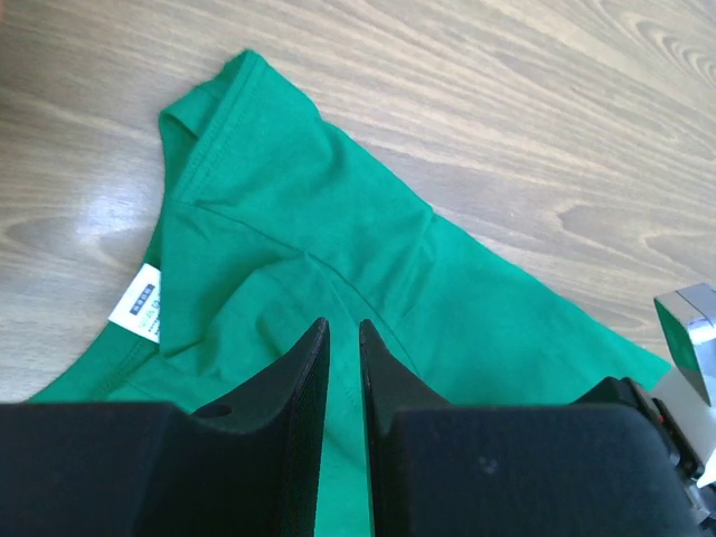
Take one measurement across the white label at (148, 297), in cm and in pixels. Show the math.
Actual size: about 2.9 cm
Endpoints: (132, 332), (159, 277)
Size in the image = sqrt((159 - 132)^2 + (332 - 277)^2) = 61 px
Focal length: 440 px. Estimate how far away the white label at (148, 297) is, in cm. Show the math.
Distance from the camera = focal length * actual size / size in the image = 440 * 2.9 / 61 = 20.9 cm
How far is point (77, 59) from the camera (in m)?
0.20
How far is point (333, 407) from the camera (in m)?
0.25
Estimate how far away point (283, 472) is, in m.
0.07
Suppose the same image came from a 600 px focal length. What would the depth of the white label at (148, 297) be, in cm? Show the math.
Distance from the camera = focal length * actual size / size in the image = 600 * 2.9 / 61 = 28.5 cm
